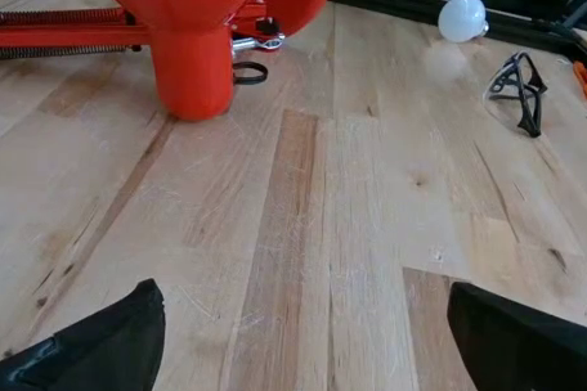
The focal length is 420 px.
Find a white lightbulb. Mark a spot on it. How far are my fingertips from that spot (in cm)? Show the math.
Where the fingertips would meet: at (310, 300), depth ~ 10.9 cm
White lightbulb: at (462, 17), depth ~ 54.6 cm
Forward = object depth - fingertip depth = 54.6 - 10.9 = 43.7 cm
Right of the fingertips ~ 24.4 cm
Down from the fingertips ~ -29.9 cm
Total distance = sqrt(forward**2 + right**2 + down**2) = sqrt(43.7**2 + 24.4**2 + (-29.9)**2) = 58.3 cm
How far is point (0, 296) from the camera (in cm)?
19.1
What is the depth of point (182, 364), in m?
0.182
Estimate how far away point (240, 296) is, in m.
0.213
